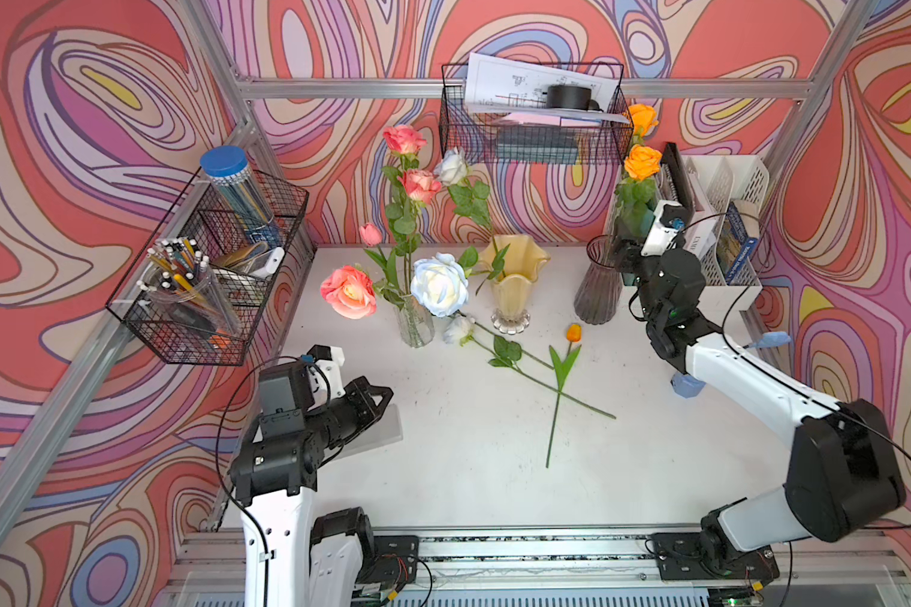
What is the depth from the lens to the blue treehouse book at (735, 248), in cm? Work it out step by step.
Actual size ≈ 16.1 cm
Opposite edges: (725, 281), (745, 216)
Size in the image = √((745 − 725)² + (281 − 216)²) = 68 px
Focal length ≈ 440 px
Distance = focal length × actual size / size in the image = 440 × 16.1 / 68 = 104.2 cm
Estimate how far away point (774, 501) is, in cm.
53.5
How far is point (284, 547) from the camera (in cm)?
43.5
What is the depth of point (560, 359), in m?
0.995
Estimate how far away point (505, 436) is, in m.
0.900
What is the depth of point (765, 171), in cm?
100.5
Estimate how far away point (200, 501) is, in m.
0.815
